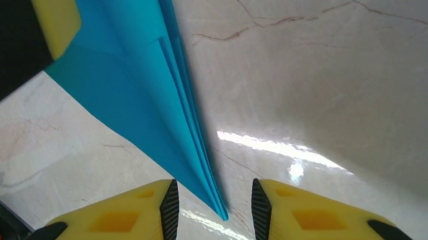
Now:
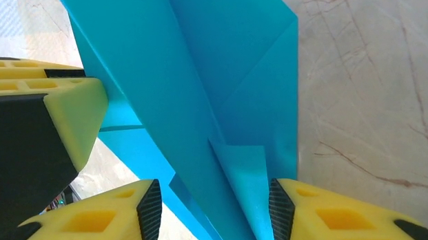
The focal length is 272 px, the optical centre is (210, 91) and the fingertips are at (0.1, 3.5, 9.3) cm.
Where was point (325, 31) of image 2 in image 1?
out of view
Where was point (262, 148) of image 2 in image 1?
[158, 43]
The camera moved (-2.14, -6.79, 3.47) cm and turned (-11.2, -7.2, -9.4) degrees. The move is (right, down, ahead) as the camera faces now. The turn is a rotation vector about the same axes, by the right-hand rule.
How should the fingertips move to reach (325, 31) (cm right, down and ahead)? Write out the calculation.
In image 1: out of view, so can't triangulate
Estimated depth ≈ 7.7 cm
Right of the camera = (x − centre x) × depth / focal length = (325 − 210) × 7.7 / 272 = 3.3 cm
Down from the camera = (y − centre y) × depth / focal length = (31 − 91) × 7.7 / 272 = -1.7 cm
Offset = (right, down, depth) − fingertips = (3.3, -1.7, 7.7) − (0.1, 3.5, 9.3) = (3.2, -5.2, -1.6) cm
Between the fingers? no
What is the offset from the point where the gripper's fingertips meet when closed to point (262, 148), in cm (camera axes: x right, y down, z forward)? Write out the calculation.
In image 1: (158, 43)
Lens distortion: small
With the camera's turn undone = (158, 43) rotated by (11.2, 7.2, 9.4) degrees = (204, -19)
Parallax in y = -19 − 148 = -167 px
Pixels from centre = -19 − 91 = -110 px
Depth = (focal length × move down − pixels from centre × move ahead) / parallax = (272 × (-6.79) − (-110) × 3.47) / (-167) = (-1846.88 − (-381.7)) / (-167) = -1465.18 / (-167) = 8.8 cm
Right of the camera = (x − centre x) × depth / focal length = (262 − 210) × 8.8 / 272 = 1.7 cm
Down from the camera = (y − centre y) × depth / focal length = (148 − 91) × 8.8 / 272 = 1.8 cm
Offset = (right, down, depth) − fingertips = (1.7, 1.8, 8.8) − (0.1, 3.5, 9.3) = (1.6, -1.7, -0.5) cm
Between the fingers? maybe
